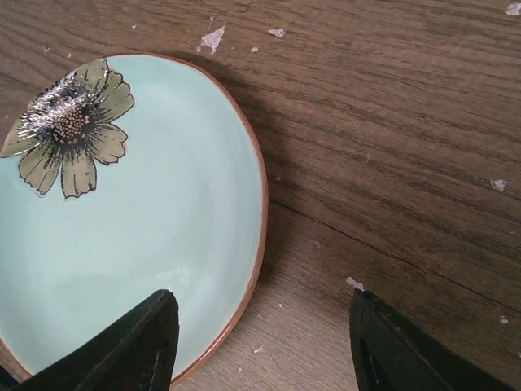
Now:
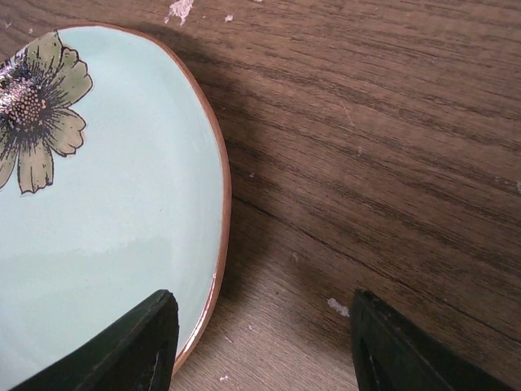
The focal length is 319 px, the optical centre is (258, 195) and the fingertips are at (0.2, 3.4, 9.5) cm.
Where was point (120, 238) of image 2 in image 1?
[162, 234]
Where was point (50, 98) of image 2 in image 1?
[94, 114]
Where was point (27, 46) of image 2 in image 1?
[76, 70]
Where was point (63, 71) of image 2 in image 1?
[107, 91]
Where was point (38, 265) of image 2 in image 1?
[84, 260]
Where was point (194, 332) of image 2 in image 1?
[233, 314]
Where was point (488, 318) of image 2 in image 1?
[473, 285]
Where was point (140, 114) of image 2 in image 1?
[180, 128]
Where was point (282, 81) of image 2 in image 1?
[301, 102]
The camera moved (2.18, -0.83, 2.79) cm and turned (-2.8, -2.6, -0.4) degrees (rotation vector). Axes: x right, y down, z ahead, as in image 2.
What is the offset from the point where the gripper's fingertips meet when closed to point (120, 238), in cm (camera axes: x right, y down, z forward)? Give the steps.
In image 1: (162, 234)
Lens distortion: small
Without the rotation = (162, 234) rotated by (2.8, 2.6, 0.4) degrees = (178, 217)
Parallax in x = 178 - 120 = 58 px
Pixels from centre = 178 - 258 = -80 px
Depth = (focal length × move right - pixels from centre × move ahead) / parallax = (319 × 2.18 - (-80) × 2.79) / 58 = (695.42 - (-223.2)) / 58 = 918.62 / 58 = 15.8 cm
Right of the camera = (x - centre x) × depth / focal length = (120 - 258) × 15.8 / 319 = -6.8 cm
Down from the camera = (y - centre y) × depth / focal length = (238 - 195) × 15.8 / 319 = 2.1 cm
From the fingertips = (right, down, depth) - fingertips = (-6.8, 2.1, 15.8) - (0.2, 3.4, 9.5) = (-7.0, -1.3, 6.3) cm
Between the fingers? no
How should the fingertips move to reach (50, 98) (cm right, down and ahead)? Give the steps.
In image 1: (94, 114)
Lens distortion: small
Without the rotation = (94, 114) rotated by (2.8, 2.6, 0.4) degrees = (110, 98)
Parallax in x = 110 - 50 = 60 px
Pixels from centre = 110 - 258 = -148 px
Depth = (focal length × move right - pixels from centre × move ahead) / parallax = (319 × 2.18 - (-148) × 2.79) / 60 = (695.42 - (-412.92)) / 60 = 1108.34 / 60 = 18.5 cm
Right of the camera ≈ -12.2 cm
Down from the camera ≈ -5.7 cm
From the fingertips = (right, down, depth) - fingertips = (-12.2, -5.7, 18.5) - (0.2, 3.4, 9.5) = (-12.4, -9.1, 9.0) cm
Between the fingers? no
